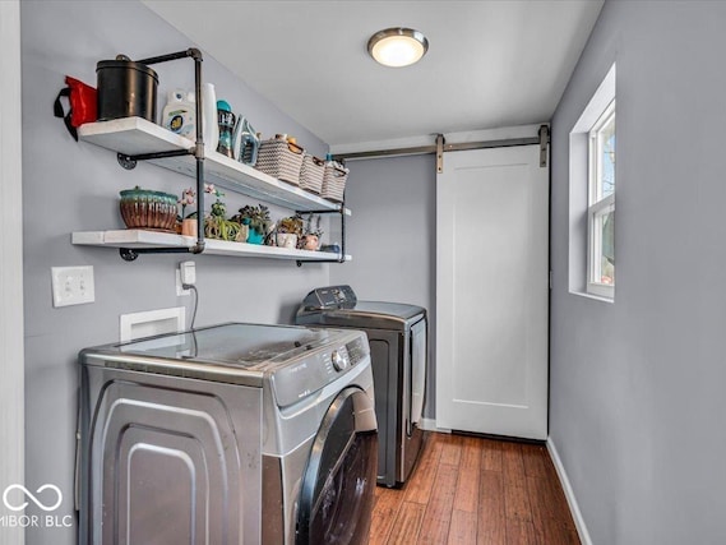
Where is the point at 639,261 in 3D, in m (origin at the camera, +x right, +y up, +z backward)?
(0.84, 0.03, -1.08)

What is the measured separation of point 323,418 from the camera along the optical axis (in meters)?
1.10

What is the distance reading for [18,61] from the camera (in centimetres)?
107

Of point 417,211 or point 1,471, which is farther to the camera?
point 417,211

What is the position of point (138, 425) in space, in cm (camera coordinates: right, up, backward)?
(-64, -44, -108)

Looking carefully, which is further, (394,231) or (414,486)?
(394,231)

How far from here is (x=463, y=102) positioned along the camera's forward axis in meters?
2.30

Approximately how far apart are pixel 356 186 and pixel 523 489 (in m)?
2.45

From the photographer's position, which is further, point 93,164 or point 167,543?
point 93,164

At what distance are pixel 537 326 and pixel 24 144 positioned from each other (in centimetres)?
281

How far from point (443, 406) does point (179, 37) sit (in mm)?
2777

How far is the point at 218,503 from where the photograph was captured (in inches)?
37.9

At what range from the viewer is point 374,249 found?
310 cm

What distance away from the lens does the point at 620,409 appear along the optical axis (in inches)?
48.8

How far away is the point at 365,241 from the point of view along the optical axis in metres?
3.13

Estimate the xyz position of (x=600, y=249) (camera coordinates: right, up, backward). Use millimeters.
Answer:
(1230, 119, -1854)

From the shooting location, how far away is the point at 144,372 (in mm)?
1080

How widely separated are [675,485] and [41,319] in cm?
178

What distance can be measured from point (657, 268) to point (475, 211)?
185 cm

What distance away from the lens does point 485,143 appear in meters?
2.72

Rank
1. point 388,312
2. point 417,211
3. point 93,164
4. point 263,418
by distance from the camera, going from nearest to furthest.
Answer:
point 263,418 < point 93,164 < point 388,312 < point 417,211

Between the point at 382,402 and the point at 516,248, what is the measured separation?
1.48m

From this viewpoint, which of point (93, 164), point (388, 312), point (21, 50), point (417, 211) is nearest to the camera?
point (21, 50)
